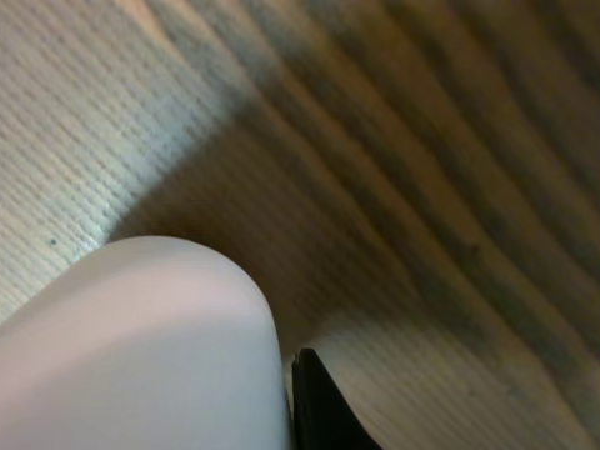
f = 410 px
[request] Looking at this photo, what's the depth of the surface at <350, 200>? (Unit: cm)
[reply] 9.4 cm
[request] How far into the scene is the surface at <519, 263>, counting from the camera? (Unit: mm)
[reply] 95 mm
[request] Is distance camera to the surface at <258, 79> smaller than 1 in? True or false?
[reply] false
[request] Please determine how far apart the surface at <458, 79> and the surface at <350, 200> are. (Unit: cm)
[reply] 3.3 cm
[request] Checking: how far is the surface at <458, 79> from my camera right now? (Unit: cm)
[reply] 8.1 cm
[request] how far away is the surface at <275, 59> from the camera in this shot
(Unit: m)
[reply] 0.084 m
